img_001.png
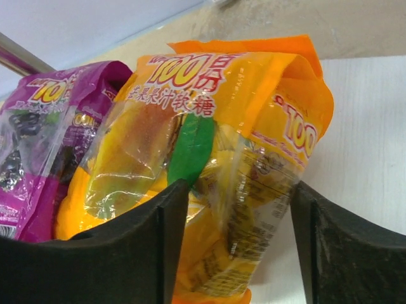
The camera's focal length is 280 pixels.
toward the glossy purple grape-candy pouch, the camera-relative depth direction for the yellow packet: farther
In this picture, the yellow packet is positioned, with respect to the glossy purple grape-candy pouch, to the right.
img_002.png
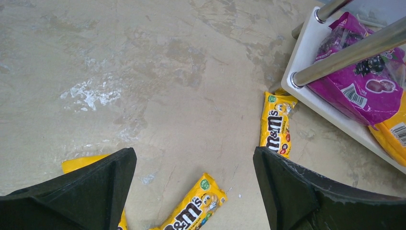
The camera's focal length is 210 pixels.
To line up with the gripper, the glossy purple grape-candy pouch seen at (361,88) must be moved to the left in this image.
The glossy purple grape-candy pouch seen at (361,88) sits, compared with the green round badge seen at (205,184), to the right in the photo.
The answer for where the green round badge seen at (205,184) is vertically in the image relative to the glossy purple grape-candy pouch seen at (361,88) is down.
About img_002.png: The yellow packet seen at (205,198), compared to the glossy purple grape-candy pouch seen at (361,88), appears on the left side in the image.
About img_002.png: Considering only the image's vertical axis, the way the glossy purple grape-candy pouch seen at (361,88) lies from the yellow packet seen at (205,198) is up.
